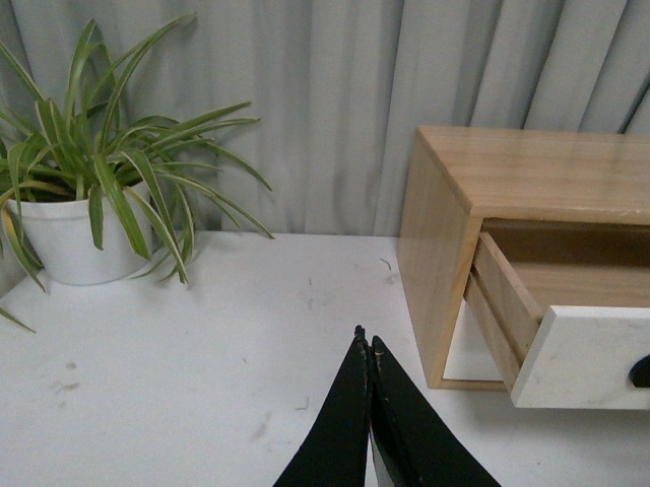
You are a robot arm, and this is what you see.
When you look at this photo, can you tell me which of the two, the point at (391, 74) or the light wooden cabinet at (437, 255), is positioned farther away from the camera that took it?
The point at (391, 74)
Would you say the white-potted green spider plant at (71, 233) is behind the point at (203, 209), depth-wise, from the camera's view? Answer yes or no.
No
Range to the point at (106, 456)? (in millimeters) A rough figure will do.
344 millimetres
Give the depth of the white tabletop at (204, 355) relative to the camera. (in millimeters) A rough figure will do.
451 millimetres
